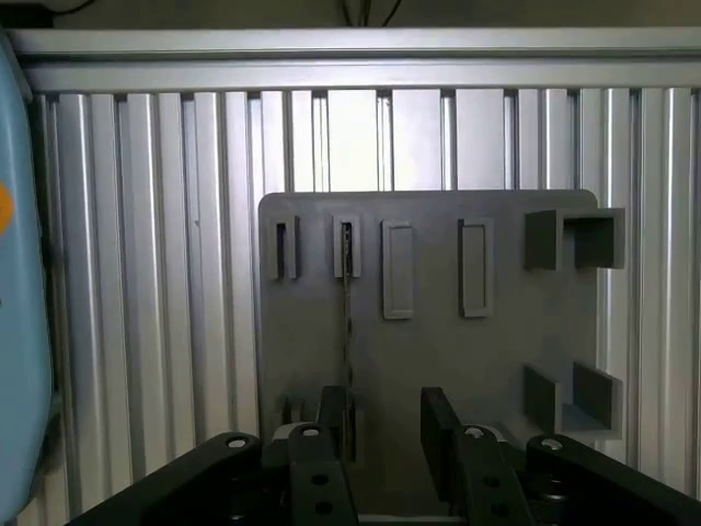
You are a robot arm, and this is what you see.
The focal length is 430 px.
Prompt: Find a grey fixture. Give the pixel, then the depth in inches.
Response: (438, 362), 10 inches

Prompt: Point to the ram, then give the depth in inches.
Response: (347, 318), 10 inches

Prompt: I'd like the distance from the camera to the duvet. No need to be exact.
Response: I don't see the duvet anywhere in the frame.

